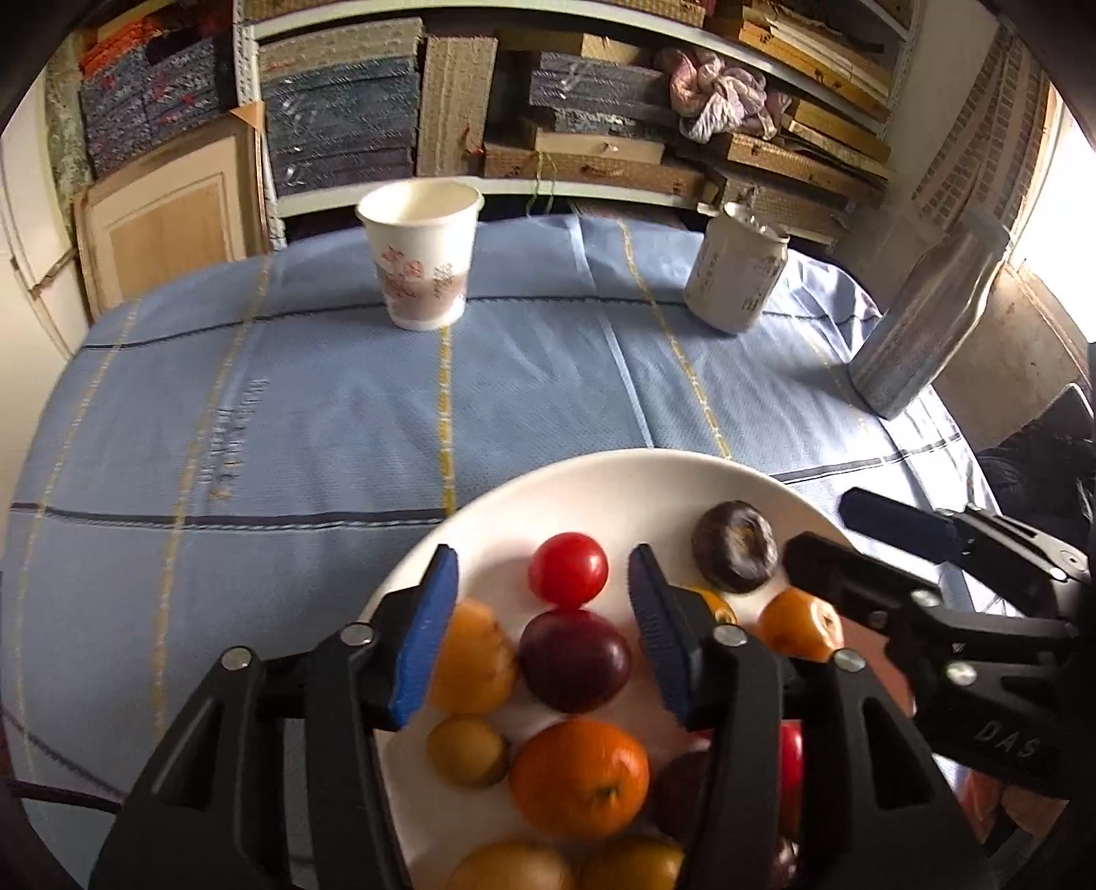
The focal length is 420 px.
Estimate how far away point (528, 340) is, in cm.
26.4
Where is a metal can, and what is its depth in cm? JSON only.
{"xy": [740, 263], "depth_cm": 25.0}
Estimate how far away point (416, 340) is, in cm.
25.3
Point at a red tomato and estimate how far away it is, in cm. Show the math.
Position in the image: (568, 569)
Edge pixels: (534, 553), (602, 586)
Span in pixels = sqrt((602 - 534)**2 + (586 - 553)**2) = 76 px
Physical span ~ 2.8 cm
Depth = focal length * physical span / span in pixels = 420 * 2.8 / 76 = 15.5 cm
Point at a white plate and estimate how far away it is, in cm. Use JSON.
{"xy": [629, 498], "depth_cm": 17.6}
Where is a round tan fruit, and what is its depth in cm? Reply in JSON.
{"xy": [466, 749], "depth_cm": 10.8}
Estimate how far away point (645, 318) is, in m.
0.294
